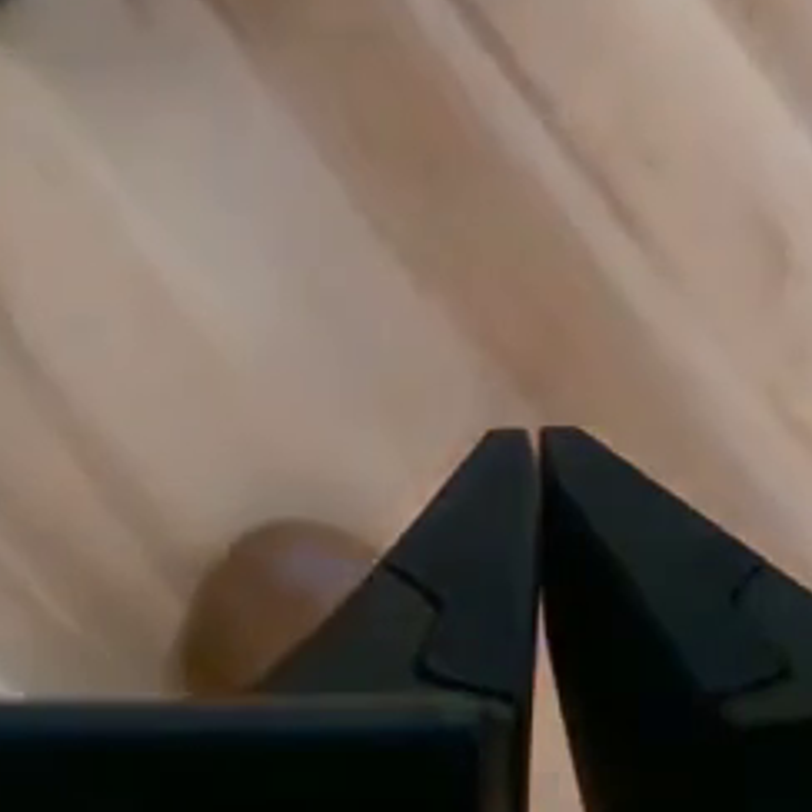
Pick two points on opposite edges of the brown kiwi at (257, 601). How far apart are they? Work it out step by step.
Actual size: about 4.4 cm
Edge pixels: (181, 678), (332, 527)
Apparent size = sqrt((332 - 181)^2 + (678 - 527)^2) = 214 px
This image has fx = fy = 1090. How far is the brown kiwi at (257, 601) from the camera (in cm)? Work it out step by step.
Distance = focal length * actual size / apparent size = 1090 * 4.4 / 214 = 22.4 cm
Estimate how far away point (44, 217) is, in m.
0.245
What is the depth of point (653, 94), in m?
0.245
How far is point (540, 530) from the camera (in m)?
0.084
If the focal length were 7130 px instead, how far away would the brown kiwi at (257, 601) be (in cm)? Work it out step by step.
Distance = focal length * actual size / apparent size = 7130 * 4.4 / 214 = 146.6 cm
